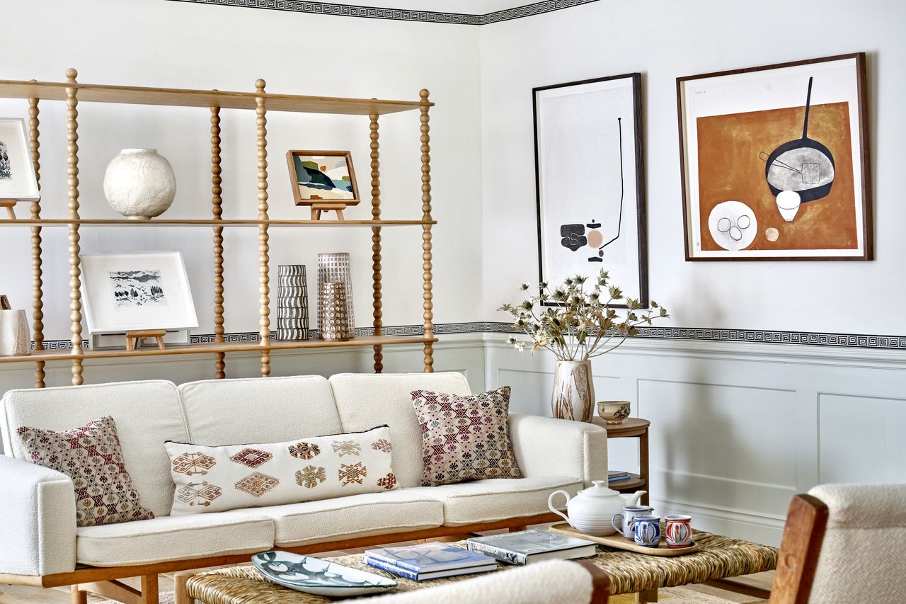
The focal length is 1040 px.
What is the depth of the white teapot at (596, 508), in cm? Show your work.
Endpoints: (547, 503), (645, 491)
Real size ≈ 28.6 cm
Apparent size = sqrt((645 - 547)^2 + (503 - 491)^2) = 99 px
Distance from the camera = focal length * real size / apparent size = 1040 * 28.6 / 99 = 300.4 cm
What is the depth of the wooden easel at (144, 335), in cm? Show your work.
Endpoints: (125, 340), (163, 339)
Real size ≈ 16.0 cm
Apparent size = sqrt((163 - 125)^2 + (340 - 339)^2) = 38 px
Distance from the camera = focal length * real size / apparent size = 1040 * 16.0 / 38 = 437.9 cm
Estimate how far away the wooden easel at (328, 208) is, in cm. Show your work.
Endpoints: (310, 206), (346, 206)
Real size ≈ 17.1 cm
Apparent size = 346 - 310 = 36 px
Distance from the camera = focal length * real size / apparent size = 1040 * 17.1 / 36 = 494.0 cm
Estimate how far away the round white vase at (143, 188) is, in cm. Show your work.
Endpoints: (103, 184), (176, 184)
Real size ≈ 30.7 cm
Apparent size = 176 - 103 = 73 px
Distance from the camera = focal length * real size / apparent size = 1040 * 30.7 / 73 = 437.4 cm
